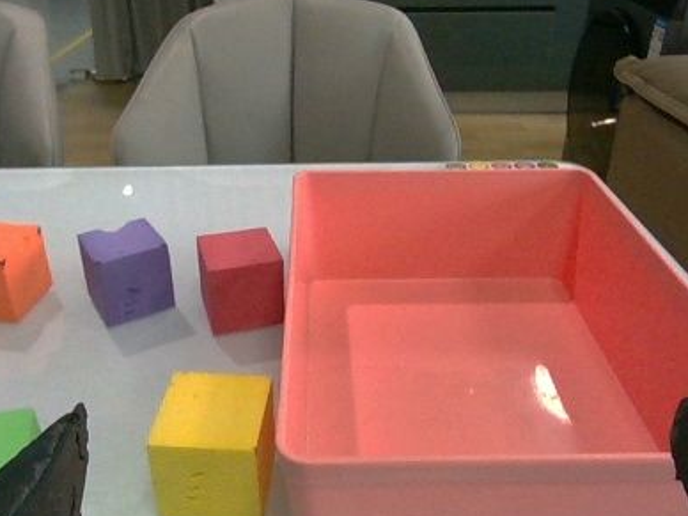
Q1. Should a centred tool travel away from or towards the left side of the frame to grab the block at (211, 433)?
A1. towards

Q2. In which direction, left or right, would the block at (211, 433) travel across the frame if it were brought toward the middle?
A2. right

